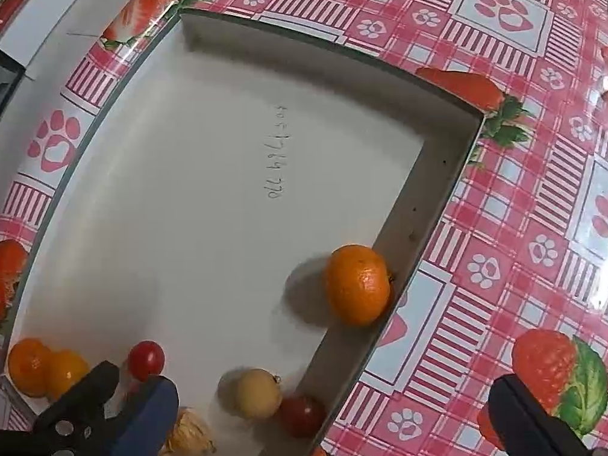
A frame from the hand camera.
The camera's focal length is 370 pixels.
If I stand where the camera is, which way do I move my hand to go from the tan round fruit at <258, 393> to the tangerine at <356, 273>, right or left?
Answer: Right.
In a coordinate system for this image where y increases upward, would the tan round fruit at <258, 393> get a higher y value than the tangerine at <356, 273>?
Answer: No.
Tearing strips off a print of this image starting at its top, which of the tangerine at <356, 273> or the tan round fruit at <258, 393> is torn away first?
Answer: The tangerine.
